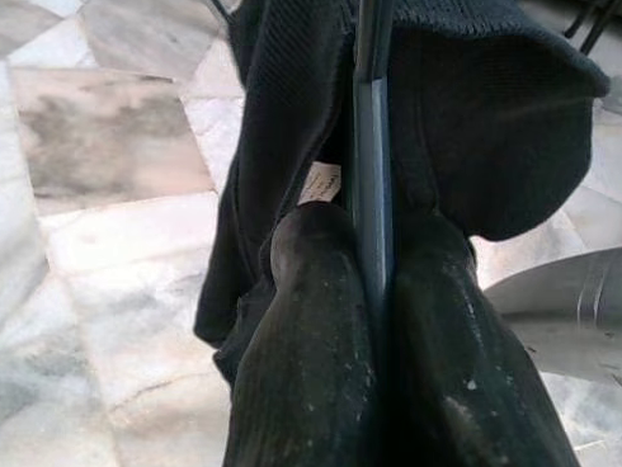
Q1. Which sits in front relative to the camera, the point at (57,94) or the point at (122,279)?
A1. the point at (122,279)

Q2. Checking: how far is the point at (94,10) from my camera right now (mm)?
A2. 1186 millimetres

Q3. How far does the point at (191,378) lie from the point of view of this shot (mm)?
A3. 850 millimetres

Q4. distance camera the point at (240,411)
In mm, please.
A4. 62 millimetres

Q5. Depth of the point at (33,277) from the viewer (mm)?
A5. 899 millimetres

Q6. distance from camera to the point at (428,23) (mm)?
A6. 85 millimetres

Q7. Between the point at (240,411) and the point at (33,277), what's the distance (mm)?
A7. 961 millimetres

